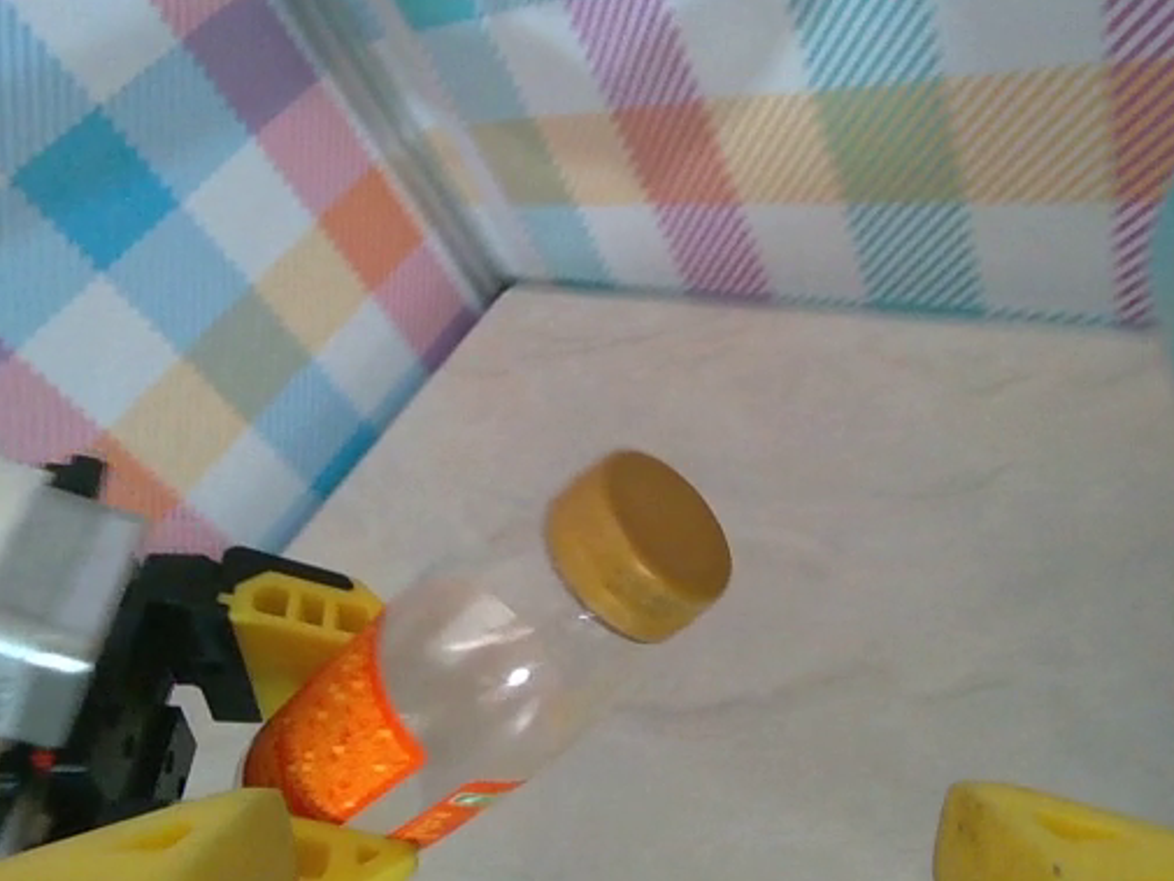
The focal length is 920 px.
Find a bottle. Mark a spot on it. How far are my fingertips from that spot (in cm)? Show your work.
Where the fingertips would meet: pixel (612, 833), depth ≈ 9.3 cm
Bottle: pixel (494, 661), depth ≈ 20.2 cm
Forward = object depth - fingertip depth = 20.2 - 9.3 = 10.9 cm
Right of the fingertips ≈ -2.4 cm
Down from the fingertips ≈ 0.3 cm
Total distance = sqrt(forward^2 + right^2 + down^2) = sqrt(10.9^2 + (-2.4)^2 + 0.3^2) = 11.2 cm
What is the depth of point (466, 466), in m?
0.768
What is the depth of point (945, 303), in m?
0.664
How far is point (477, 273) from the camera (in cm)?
96.2
